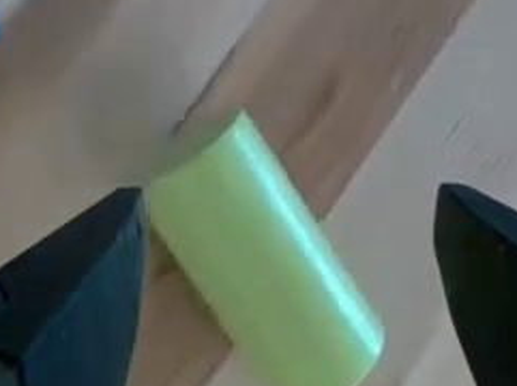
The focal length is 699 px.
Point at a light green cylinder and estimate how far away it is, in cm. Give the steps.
Location: (263, 264)
Edges: (208, 307), (323, 233)
Span in pixels = √((323 − 208)² + (307 − 233)²) = 137 px
Physical span ≈ 3.0 cm
Depth = focal length × physical span ÷ span in pixels = 699 × 3.0 ÷ 137 = 15.3 cm
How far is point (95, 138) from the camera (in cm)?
15.5
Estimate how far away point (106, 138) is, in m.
0.156
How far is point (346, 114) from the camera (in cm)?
17.2
